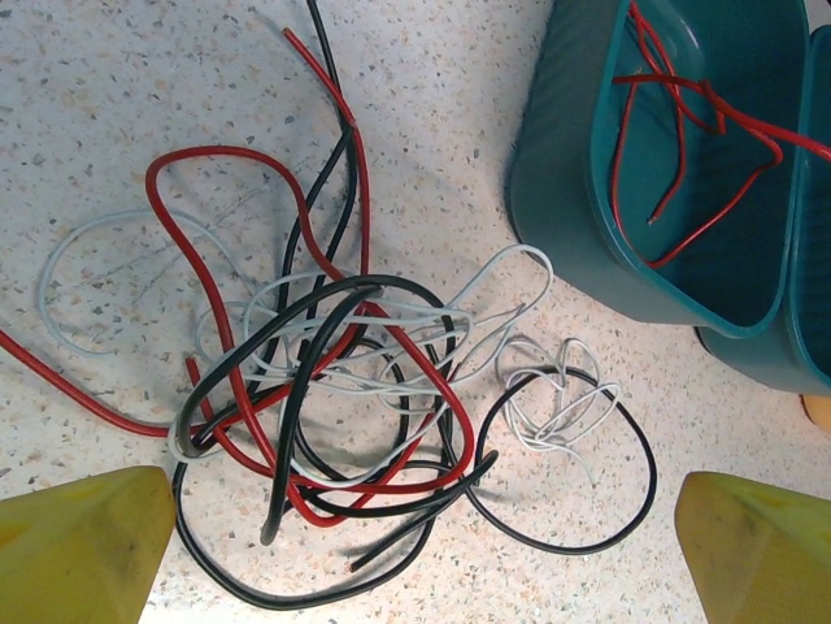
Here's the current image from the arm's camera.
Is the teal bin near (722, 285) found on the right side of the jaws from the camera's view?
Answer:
Yes
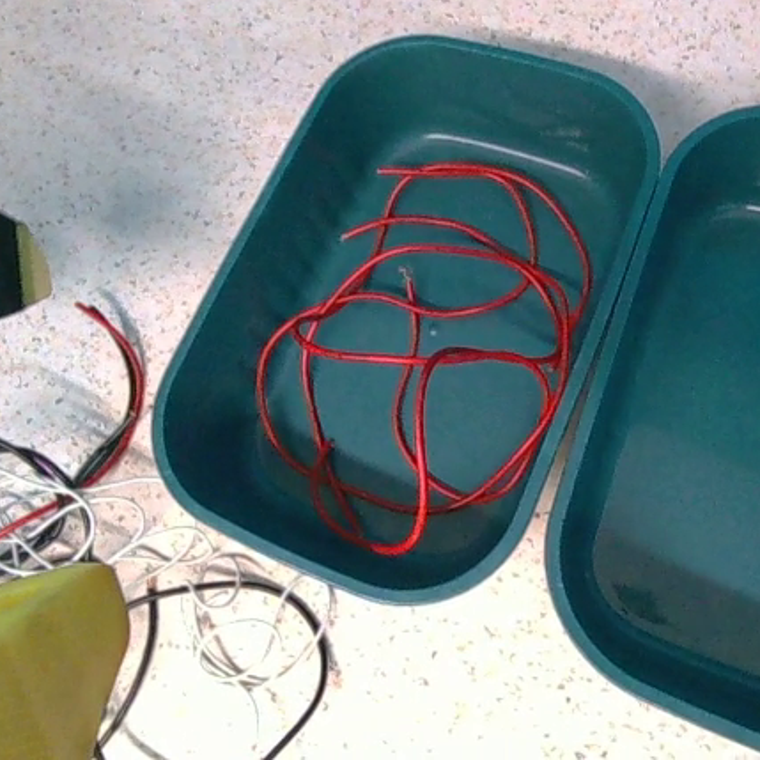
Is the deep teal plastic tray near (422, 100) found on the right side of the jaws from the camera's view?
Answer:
No
